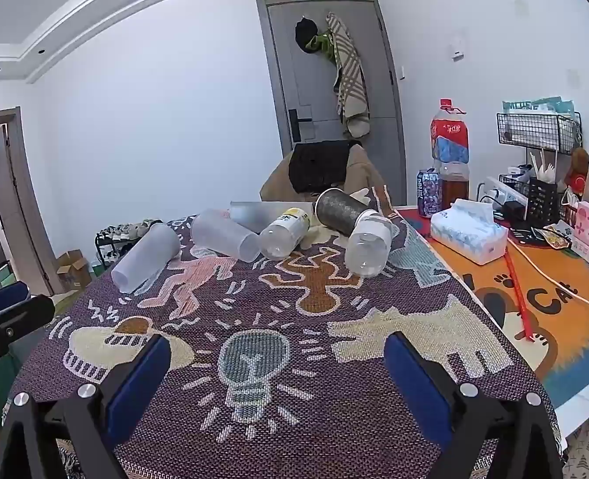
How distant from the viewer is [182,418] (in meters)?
0.193

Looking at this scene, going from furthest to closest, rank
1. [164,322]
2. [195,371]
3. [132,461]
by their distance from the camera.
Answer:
1. [164,322]
2. [195,371]
3. [132,461]

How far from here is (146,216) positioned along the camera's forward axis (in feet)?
6.592

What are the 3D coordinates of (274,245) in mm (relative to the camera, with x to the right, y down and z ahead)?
(-34, 11, 473)

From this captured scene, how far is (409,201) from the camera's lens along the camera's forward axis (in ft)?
6.321

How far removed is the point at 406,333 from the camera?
10.47 inches

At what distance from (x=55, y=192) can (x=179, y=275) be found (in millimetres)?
2641

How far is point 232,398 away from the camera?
217 mm

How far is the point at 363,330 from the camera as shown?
28.3 cm

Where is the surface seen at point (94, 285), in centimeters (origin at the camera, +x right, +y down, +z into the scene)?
(-39.0, 8.4, 41.7)

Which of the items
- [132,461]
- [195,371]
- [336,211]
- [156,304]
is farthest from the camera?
[336,211]

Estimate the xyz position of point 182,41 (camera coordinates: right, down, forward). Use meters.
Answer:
(-0.795, -1.515, 1.492)

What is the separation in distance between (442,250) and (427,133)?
1.285 metres

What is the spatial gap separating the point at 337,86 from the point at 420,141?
66.4 cm

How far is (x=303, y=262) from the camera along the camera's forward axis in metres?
0.460

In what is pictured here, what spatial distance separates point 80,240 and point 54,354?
2.571m

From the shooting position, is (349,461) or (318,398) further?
(318,398)

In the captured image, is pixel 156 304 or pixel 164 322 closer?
pixel 164 322

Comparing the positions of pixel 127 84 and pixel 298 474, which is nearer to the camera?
pixel 298 474

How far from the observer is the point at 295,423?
18.7 cm

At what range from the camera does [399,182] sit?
6.283ft

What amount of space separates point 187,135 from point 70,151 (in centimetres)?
125.4

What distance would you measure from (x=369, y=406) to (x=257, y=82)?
6.372ft
